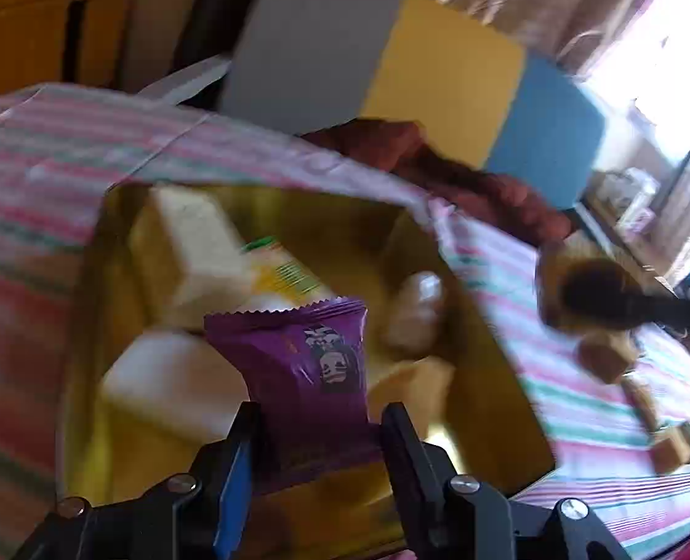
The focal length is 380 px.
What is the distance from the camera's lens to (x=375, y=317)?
312mm

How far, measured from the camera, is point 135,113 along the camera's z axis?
45.2 centimetres

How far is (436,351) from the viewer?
0.305 meters

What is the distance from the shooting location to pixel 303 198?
0.325 meters

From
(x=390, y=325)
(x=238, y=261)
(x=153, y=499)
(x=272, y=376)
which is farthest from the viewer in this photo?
(x=390, y=325)

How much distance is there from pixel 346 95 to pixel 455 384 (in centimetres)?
85.3

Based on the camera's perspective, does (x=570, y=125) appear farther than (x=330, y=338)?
Yes

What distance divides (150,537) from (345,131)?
0.653m

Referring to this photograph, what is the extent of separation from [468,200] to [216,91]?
0.727 metres

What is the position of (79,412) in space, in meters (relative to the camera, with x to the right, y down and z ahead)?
(-0.129, 0.063, 0.143)

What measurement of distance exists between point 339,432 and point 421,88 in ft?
3.264

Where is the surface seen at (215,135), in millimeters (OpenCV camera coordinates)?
(-168, -196, 460)

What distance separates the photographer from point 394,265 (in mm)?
367

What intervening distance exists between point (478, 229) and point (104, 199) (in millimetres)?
474

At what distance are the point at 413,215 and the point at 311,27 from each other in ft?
2.546

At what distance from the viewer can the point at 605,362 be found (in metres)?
0.395

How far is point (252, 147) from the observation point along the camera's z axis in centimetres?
46.3

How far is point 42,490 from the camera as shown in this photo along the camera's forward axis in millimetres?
126

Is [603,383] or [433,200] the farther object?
[433,200]

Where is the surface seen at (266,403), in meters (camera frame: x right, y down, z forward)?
(-0.022, 0.035, 0.102)

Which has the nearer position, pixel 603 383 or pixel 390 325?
pixel 390 325

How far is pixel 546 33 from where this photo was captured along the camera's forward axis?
0.894m

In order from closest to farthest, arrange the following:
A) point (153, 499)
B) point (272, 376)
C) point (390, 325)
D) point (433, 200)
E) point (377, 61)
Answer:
point (153, 499) → point (272, 376) → point (390, 325) → point (433, 200) → point (377, 61)
